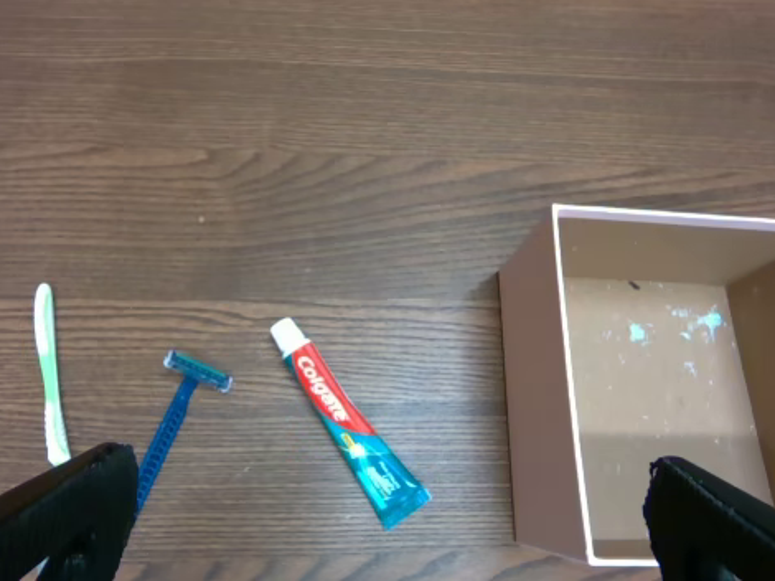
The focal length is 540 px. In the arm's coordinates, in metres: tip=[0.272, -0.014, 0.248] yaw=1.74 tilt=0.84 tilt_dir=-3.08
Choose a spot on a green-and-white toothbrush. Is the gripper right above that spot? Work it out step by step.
Green-and-white toothbrush: at (51, 375)
Going straight down, the gripper lands at: (336, 491)
Error right in the image ≈ -0.181 m
Error up in the image ≈ 0.065 m
Image right, in the arm's axes = (cos(yaw), sin(yaw)) = (cos(1.74), sin(1.74)) = (-0.168, 0.986)
Image up, in the arm's axes = (-sin(yaw), cos(yaw)) = (-0.986, -0.168)
Move = error right × image right + error up × image up = -0.181 × (-0.168, 0.986) + 0.065 × (-0.986, -0.168) = (-0.034, -0.189) m
New position = tip + move = (0.272, -0.014) + (-0.034, -0.189) = (0.238, -0.203) m
Length of the move = √((-0.034)² + (-0.189)²) = 0.192 m
Lined up (within 0.02 m)? 0.192 ≥ 0.02, so no
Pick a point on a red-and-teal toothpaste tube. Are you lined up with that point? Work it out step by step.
Red-and-teal toothpaste tube: at (350, 444)
Going straight down, the gripper lands at: (336, 491)
Error right in the image ≈ 0.008 m
Error up in the image ≈ 0.026 m
Image right, in the arm's axes = (cos(yaw), sin(yaw)) = (cos(1.74), sin(1.74)) = (-0.168, 0.986)
Image up, in the arm's axes = (-sin(yaw), cos(yaw)) = (-0.986, -0.168)
Move = error right × image right + error up × image up = 0.008 × (-0.168, 0.986) + 0.026 × (-0.986, -0.168) = (-0.027, 0.004) m
New position = tip + move = (0.272, -0.014) + (-0.027, 0.004) = (0.245, -0.010) m
Length of the move = √((-0.027)² + 0.004²) = 0.027 m
Lined up (within 0.02 m)? 0.027 ≥ 0.02, so no
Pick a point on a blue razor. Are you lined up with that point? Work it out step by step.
Blue razor: at (173, 425)
Going straight down, the gripper lands at: (336, 491)
Error right in the image ≈ -0.101 m
Error up in the image ≈ 0.037 m
Image right, in the arm's axes = (cos(yaw), sin(yaw)) = (cos(1.74), sin(1.74)) = (-0.168, 0.986)
Image up, in the arm's axes = (-sin(yaw), cos(yaw)) = (-0.986, -0.168)
Move = error right × image right + error up × image up = -0.101 × (-0.168, 0.986) + 0.037 × (-0.986, -0.168) = (-0.020, -0.106) m
New position = tip + move = (0.272, -0.014) + (-0.020, -0.106) = (0.252, -0.120) m
Length of the move = √((-0.020)² + (-0.106)²) = 0.108 m
Lined up (within 0.02 m)? 0.108 ≥ 0.02, so no
